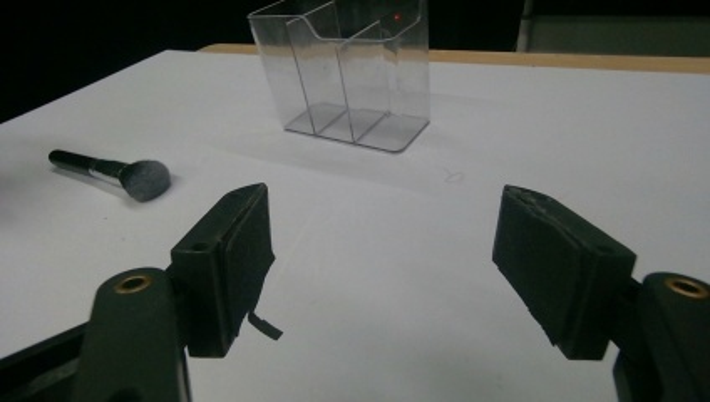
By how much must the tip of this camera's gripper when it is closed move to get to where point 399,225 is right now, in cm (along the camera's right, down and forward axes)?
(1.9, 0.8, 11.0)

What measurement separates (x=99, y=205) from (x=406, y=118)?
253mm

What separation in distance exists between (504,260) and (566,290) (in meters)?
0.02

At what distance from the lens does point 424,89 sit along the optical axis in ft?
0.92

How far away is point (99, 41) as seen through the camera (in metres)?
0.90

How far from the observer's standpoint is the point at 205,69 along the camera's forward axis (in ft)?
1.72

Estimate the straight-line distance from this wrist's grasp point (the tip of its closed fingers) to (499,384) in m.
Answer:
0.09

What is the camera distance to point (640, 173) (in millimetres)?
223

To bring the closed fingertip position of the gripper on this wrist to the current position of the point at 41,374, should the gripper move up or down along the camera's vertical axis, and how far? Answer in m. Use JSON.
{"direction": "down", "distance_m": 0.023}

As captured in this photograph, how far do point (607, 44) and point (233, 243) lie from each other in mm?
1691

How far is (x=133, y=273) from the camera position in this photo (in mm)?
71

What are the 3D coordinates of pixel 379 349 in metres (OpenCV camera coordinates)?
(0.011, 0.067, 0.165)

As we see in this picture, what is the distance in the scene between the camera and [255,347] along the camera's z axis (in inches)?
6.88

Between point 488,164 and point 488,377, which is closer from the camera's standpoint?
point 488,377

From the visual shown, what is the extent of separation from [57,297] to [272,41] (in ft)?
0.74

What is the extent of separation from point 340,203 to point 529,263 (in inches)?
6.68

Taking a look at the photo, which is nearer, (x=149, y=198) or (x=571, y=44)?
(x=149, y=198)

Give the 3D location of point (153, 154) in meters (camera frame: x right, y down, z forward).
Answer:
(-0.192, -0.044, 0.346)

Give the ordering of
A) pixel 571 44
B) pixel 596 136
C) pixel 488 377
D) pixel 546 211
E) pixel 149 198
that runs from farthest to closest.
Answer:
pixel 571 44 > pixel 149 198 > pixel 596 136 > pixel 488 377 > pixel 546 211

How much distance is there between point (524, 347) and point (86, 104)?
580 mm

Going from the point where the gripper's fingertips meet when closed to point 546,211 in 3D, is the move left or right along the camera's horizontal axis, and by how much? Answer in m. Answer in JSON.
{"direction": "right", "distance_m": 0.035}

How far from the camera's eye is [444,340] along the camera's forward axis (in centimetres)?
16.3

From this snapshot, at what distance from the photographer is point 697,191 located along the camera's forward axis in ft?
0.67

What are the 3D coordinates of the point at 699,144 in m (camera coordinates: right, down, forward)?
(0.224, -0.036, 0.236)

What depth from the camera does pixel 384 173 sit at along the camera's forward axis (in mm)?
265

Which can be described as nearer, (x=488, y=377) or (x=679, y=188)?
(x=488, y=377)

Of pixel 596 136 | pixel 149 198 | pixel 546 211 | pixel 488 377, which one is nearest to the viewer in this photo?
pixel 546 211
